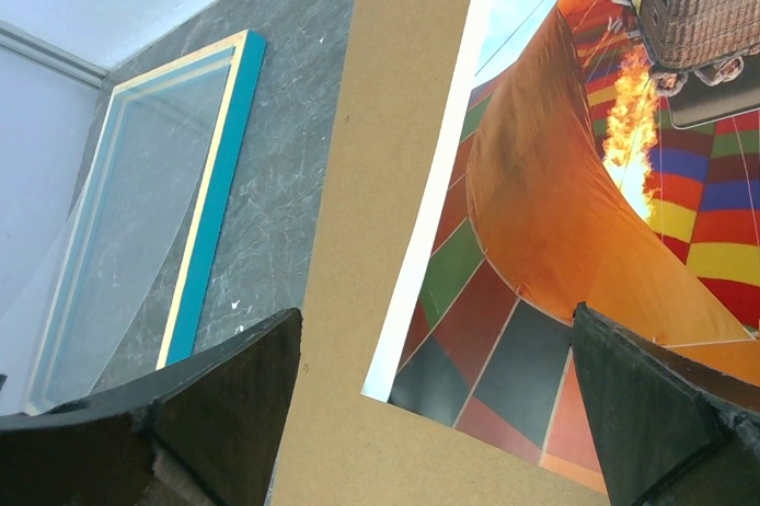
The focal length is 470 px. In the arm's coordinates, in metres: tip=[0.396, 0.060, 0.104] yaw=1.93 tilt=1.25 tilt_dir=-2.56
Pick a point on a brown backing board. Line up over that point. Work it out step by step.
Brown backing board: pixel (376, 466)
Where the gripper would land: (546, 346)
Offset right in the image ≈ -0.107 m
Offset up in the image ≈ -0.059 m
Image right, in the arm's axes = (cos(yaw), sin(yaw)) = (cos(1.93), sin(1.93)) = (-0.352, 0.936)
Image up, in the arm's axes = (-sin(yaw), cos(yaw)) = (-0.936, -0.352)
Move = offset right · image right + offset up · image up = -0.107 · (-0.352, 0.936) + (-0.059) · (-0.936, -0.352) = (0.093, -0.079) m
Target = tip + move = (0.396, 0.060) + (0.093, -0.079) = (0.489, -0.019) m
Length of the move = √(0.093² + (-0.079)²) = 0.122 m
Lined up to begin with (within 0.02 m)? 0.122 ≥ 0.02, so no
